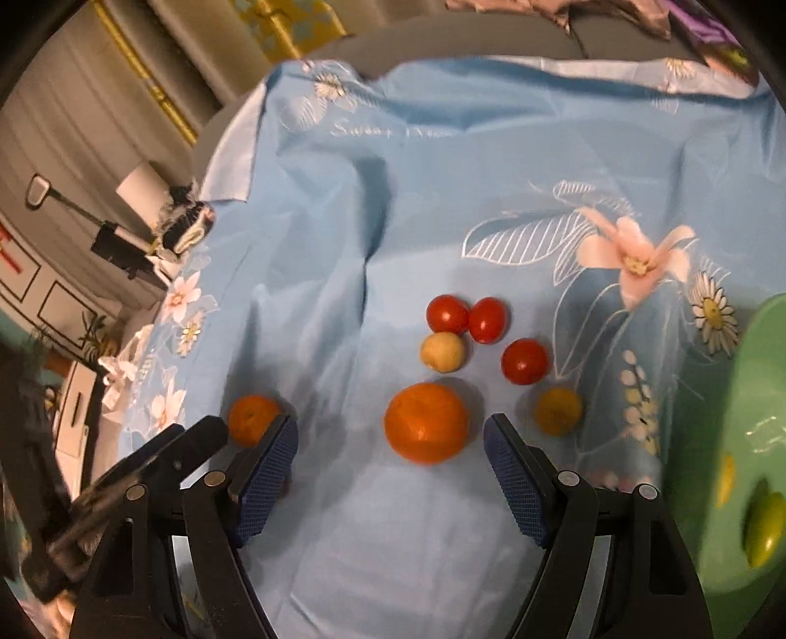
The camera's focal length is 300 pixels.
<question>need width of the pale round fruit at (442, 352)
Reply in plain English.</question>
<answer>A gripper closing on the pale round fruit at (442, 352) needs an opening of about 2.9 cm.</answer>
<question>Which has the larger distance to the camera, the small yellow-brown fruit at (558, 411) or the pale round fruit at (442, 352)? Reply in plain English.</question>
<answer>Comparing the pale round fruit at (442, 352) and the small yellow-brown fruit at (558, 411), the more distant object is the pale round fruit.</answer>
